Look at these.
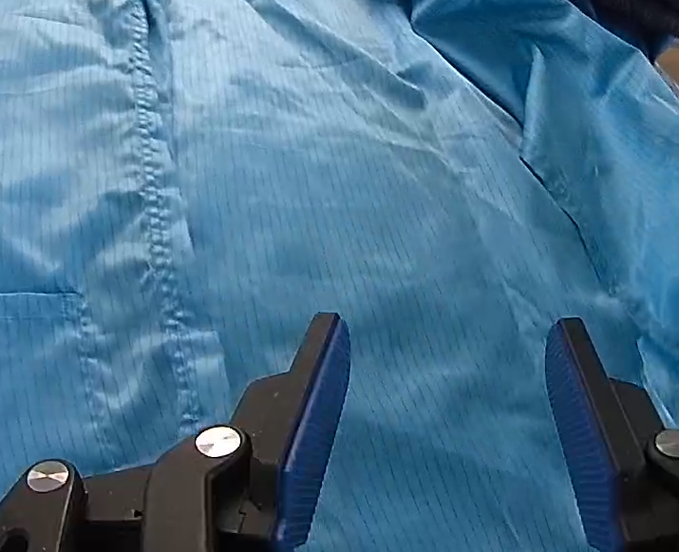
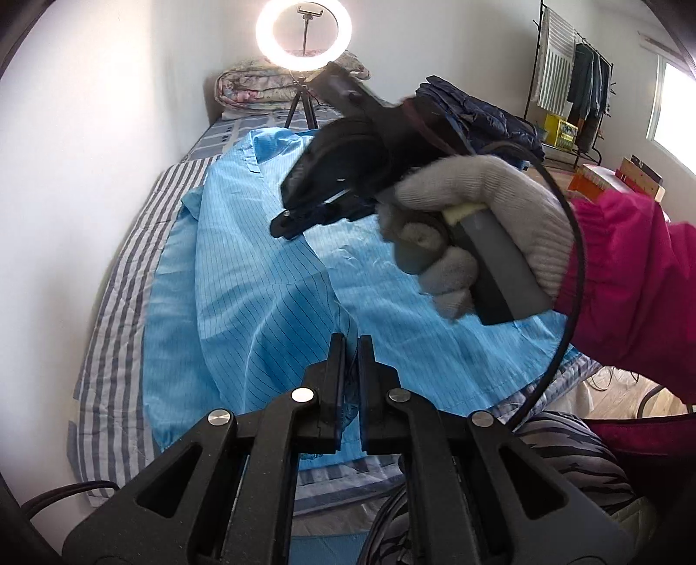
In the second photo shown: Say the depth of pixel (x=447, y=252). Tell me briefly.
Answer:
I'd say 138 mm.
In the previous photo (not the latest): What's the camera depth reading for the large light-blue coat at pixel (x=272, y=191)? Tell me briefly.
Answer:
It's about 316 mm away.
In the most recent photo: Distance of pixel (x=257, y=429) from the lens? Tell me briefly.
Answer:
I'd say 64 mm.
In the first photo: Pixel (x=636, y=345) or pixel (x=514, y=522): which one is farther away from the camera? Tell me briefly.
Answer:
Pixel (x=636, y=345), by depth.
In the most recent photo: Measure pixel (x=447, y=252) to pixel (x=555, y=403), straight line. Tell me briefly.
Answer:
They're about 226 mm apart.
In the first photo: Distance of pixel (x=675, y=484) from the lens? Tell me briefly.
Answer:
Pixel (x=675, y=484) sits about 65 mm away.
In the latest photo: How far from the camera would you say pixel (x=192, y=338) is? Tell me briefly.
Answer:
Somewhere near 236 mm.
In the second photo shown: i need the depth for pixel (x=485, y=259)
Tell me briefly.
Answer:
It's roughly 125 mm from the lens.
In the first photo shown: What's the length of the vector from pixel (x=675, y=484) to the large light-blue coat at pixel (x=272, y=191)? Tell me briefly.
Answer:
Roughly 273 mm.
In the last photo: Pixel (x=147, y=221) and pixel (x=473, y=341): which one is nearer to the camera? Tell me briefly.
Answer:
Pixel (x=473, y=341), it seems.
